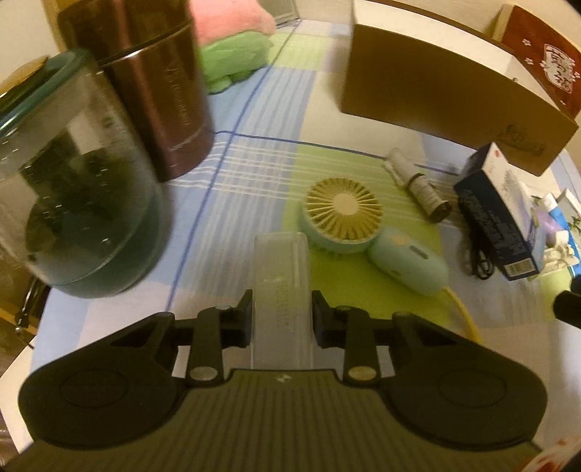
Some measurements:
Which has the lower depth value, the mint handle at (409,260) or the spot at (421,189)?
It looks like the mint handle is nearer.

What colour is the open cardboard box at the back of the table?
Brown

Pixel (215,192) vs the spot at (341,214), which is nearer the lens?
Closer: the spot at (341,214)

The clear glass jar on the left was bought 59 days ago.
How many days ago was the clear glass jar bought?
59 days

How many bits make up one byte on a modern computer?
Eight

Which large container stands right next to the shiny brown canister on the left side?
A clear glass jar with a dark lid stands next to it.

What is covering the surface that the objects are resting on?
A striped, checked tablecloth

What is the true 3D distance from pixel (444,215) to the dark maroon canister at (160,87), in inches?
About 10.4 inches apart.

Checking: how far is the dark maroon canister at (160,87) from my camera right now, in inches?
Around 6.6 inches.

